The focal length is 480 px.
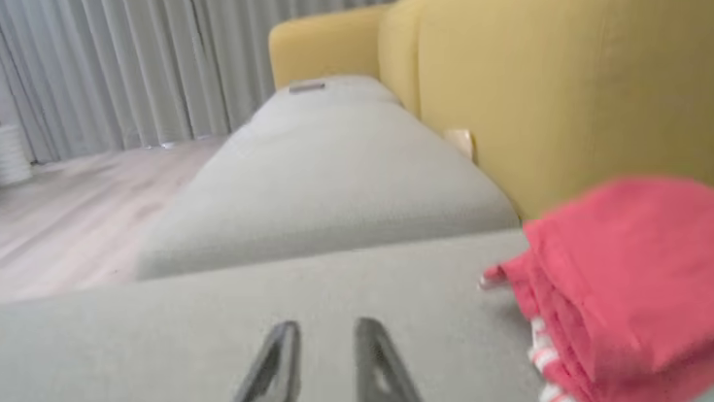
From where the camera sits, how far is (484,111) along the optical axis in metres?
0.906

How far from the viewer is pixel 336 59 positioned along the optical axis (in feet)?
9.448

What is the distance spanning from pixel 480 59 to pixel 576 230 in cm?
71.9

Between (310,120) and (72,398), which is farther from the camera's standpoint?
(310,120)

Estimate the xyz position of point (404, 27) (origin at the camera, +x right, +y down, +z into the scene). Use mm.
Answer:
(157, -579, 1791)

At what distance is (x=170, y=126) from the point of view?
379.7 cm

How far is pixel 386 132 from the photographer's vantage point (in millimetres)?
1042

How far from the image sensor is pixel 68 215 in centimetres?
218.0

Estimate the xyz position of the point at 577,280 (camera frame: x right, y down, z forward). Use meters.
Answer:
(0.109, 0.039, 0.240)

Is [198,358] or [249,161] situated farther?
[249,161]

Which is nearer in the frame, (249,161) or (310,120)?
(249,161)

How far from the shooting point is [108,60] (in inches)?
143.49

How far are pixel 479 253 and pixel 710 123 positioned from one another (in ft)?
1.106

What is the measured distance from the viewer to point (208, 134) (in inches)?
150.87

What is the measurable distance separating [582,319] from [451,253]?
19.7 centimetres

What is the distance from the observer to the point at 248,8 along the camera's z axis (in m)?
3.613

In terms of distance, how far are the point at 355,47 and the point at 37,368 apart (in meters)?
2.726

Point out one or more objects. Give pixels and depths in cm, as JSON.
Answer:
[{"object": "garment", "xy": [709, 297], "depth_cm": 20.7}]
